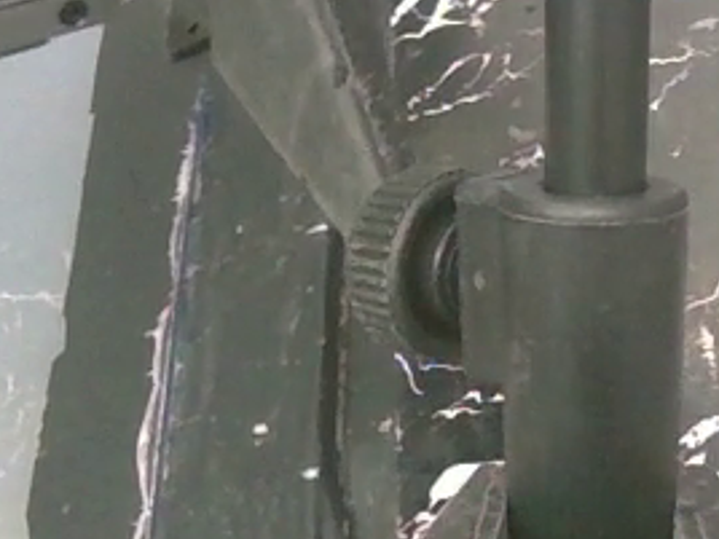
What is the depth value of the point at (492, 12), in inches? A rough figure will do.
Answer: 17 in
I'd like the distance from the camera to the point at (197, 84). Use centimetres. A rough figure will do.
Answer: 51 cm
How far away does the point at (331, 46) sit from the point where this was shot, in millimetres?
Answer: 195 mm
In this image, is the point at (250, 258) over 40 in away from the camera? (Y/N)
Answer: N
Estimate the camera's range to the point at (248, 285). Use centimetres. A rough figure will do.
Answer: 43 cm
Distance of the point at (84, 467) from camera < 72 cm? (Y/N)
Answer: Y
